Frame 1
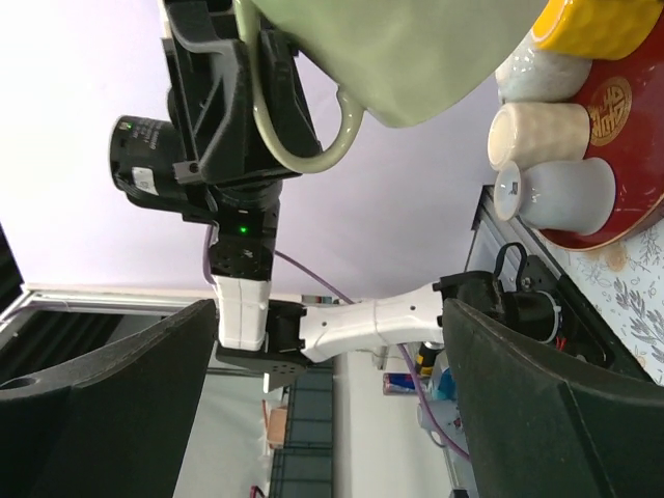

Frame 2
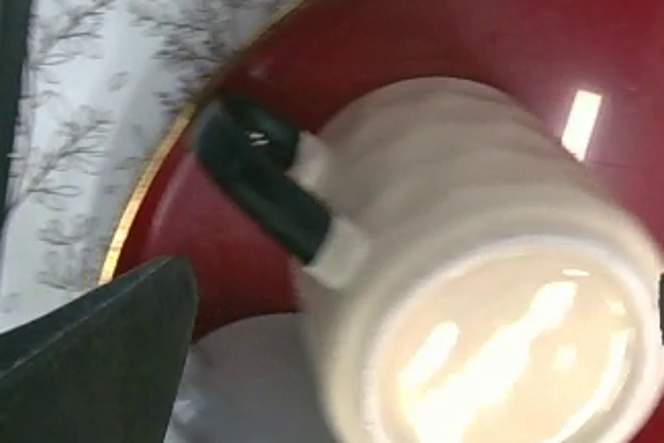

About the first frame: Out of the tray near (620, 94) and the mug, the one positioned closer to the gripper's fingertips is the mug.
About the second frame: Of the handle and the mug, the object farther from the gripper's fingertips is the handle.
